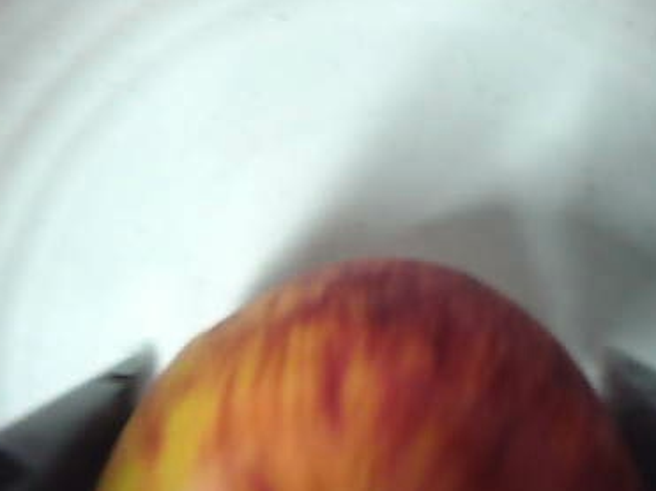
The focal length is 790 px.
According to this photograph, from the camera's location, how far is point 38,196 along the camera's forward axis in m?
0.147

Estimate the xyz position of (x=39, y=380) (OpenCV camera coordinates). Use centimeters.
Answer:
(-5.4, 2.5, 15.6)

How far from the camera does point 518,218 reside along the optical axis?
0.138 meters

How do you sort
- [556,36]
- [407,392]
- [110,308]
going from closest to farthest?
[407,392]
[556,36]
[110,308]

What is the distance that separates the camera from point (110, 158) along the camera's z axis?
0.147 meters

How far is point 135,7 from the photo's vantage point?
0.133 m

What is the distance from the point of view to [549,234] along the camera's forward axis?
13.7 centimetres

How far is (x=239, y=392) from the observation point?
0.087m

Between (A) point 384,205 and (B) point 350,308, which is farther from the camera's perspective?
(A) point 384,205

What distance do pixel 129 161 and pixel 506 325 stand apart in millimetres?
84

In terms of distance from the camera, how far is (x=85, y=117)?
142mm

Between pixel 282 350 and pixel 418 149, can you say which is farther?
pixel 418 149

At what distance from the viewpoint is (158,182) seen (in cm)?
14.9

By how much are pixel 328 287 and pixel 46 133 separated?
0.073 meters

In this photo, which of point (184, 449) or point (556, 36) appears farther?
point (556, 36)

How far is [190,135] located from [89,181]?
20 mm

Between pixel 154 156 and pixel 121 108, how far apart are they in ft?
0.034

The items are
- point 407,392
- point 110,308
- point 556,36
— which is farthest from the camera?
point 110,308

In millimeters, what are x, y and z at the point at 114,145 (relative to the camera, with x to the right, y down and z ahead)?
(-38, -18, 146)

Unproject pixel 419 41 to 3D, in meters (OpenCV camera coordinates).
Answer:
(0.015, -0.034, 0.132)

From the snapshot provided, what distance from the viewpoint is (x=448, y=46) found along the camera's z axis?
131mm

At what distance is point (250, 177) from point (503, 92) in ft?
0.158
